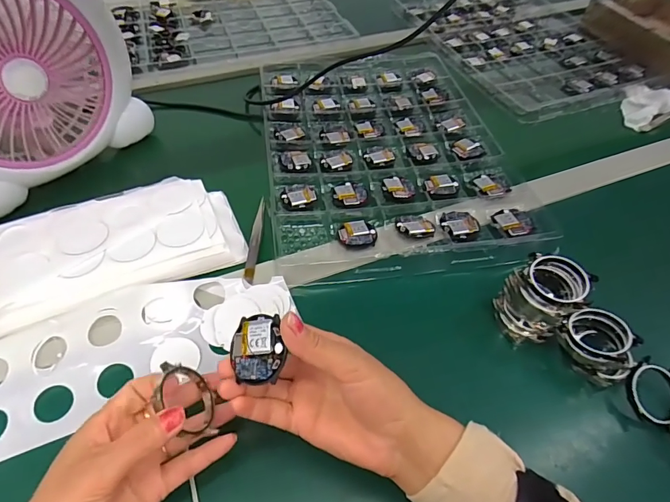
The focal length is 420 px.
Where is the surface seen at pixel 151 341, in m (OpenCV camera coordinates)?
(-0.162, 0.080, 0.373)

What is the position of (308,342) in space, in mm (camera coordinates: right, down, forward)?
(-16, 56, 256)

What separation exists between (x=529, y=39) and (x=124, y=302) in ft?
2.623

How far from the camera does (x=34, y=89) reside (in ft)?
1.399

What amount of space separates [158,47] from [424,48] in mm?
467

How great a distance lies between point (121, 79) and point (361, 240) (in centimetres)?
36.1

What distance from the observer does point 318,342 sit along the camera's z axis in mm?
258

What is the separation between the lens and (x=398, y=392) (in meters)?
0.259

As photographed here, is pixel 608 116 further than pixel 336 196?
Yes

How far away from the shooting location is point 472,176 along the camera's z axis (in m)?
0.531

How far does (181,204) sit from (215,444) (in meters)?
0.249

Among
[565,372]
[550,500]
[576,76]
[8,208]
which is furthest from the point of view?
[576,76]

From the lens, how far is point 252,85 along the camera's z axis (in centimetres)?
67.0

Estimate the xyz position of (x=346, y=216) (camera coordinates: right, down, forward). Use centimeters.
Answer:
(1.3, -3.8, 47.1)

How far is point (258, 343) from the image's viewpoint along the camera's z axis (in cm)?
26.3

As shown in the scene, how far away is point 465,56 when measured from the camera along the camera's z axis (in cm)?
73.9

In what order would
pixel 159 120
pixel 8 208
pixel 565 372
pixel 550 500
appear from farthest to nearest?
pixel 159 120 > pixel 8 208 > pixel 565 372 > pixel 550 500

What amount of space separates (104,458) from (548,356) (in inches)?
14.02

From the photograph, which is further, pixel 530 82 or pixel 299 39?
pixel 299 39

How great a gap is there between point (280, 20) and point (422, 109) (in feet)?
1.237

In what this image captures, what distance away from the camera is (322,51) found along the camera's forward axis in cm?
73.5

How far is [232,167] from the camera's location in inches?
22.17

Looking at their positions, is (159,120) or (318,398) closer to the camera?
(318,398)
